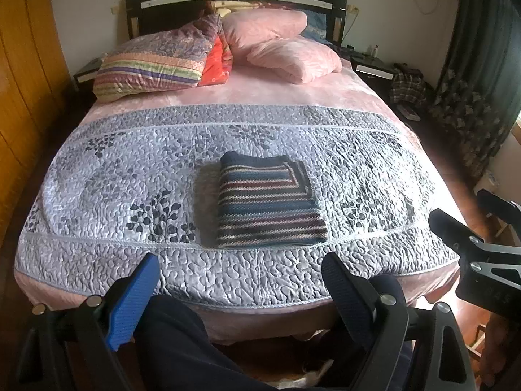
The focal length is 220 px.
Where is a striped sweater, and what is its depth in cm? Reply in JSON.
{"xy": [267, 202], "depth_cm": 56.9}
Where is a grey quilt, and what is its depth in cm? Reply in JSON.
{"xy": [114, 171], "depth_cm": 65.2}
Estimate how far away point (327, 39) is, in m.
1.54
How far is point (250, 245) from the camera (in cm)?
51.4
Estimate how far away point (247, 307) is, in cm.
43.2
